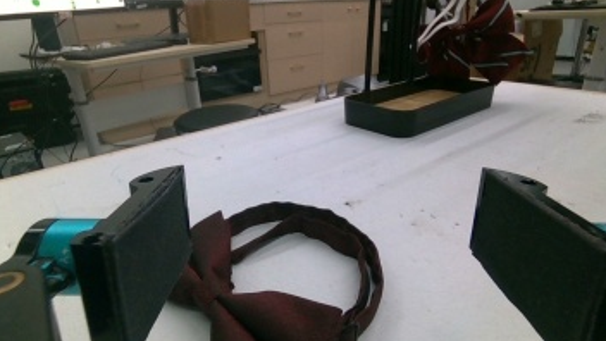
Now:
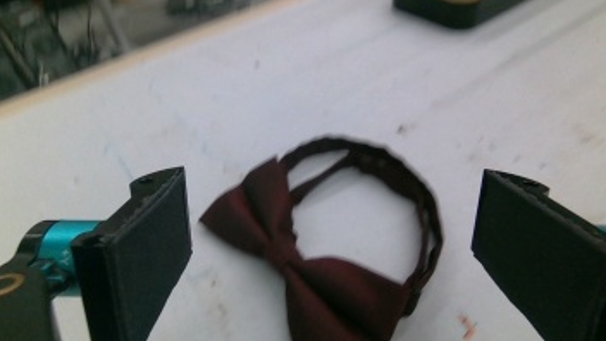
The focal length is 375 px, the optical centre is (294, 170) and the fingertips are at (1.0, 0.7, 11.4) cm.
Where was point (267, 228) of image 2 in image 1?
[200, 269]
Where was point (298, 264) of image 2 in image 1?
[227, 298]
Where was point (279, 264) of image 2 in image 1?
[207, 300]
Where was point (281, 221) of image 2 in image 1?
[217, 265]
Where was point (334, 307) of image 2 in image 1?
[261, 340]
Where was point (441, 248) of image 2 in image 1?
[382, 292]
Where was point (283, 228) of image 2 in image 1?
[217, 270]
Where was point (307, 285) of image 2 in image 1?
[233, 319]
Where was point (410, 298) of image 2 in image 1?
[345, 330]
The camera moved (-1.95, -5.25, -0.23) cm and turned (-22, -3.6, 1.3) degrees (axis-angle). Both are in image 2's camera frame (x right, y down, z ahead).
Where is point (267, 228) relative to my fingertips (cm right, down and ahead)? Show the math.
Match in image 1: (200, 269)
Lens distortion: small
Corrected for the turn = (200, 269) rotated by (22, 3.6, -1.3) degrees = (228, 124)
Disparity in y = 124 - 228 = -104 px
Pixels from centre = 124 - 170 = -46 px
Depth = (focal length × move down - pixels from centre × move ahead) / disparity = (375 × (-5.25) - (-46) × (-0.23)) / (-104) = (-1968.75 - 10.58) / (-104) = -1979.33 / (-104) = 19.0 cm
Right of the camera = (x - centre x) × depth / focal length = (267 - 294) × 19.0 / 375 = -1.4 cm
Down from the camera = (y - centre y) × depth / focal length = (228 - 170) × 19.0 / 375 = 2.9 cm
Offset = (right, down, depth) - fingertips = (-1.4, 2.9, 19.0) - (1.0, 0.7, 11.4) = (-2.4, 2.2, 7.6) cm
Would closing now pinch that exact spot? no
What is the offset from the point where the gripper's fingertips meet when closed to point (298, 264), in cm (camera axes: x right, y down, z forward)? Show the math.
Match in image 1: (227, 298)
Lens distortion: small
Corrected for the turn = (227, 298) rotated by (22, 3.6, -1.3) degrees = (255, 150)
Disparity in y = 150 - 264 = -114 px
Pixels from centre = 150 - 170 = -20 px
Depth = (focal length × move down - pixels from centre × move ahead) / disparity = (375 × (-5.25) - (-20) × (-0.23)) / (-114) = (-1968.75 - 4.6) / (-114) = -1973.35 / (-114) = 17.3 cm
Right of the camera = (x - centre x) × depth / focal length = (298 - 294) × 17.3 / 375 = 0.2 cm
Down from the camera = (y - centre y) × depth / focal length = (264 - 170) × 17.3 / 375 = 4.3 cm
Offset = (right, down, depth) - fingertips = (0.2, 4.3, 17.3) - (1.0, 0.7, 11.4) = (-0.8, 3.6, 5.9) cm
Would closing now pinch that exact spot? no
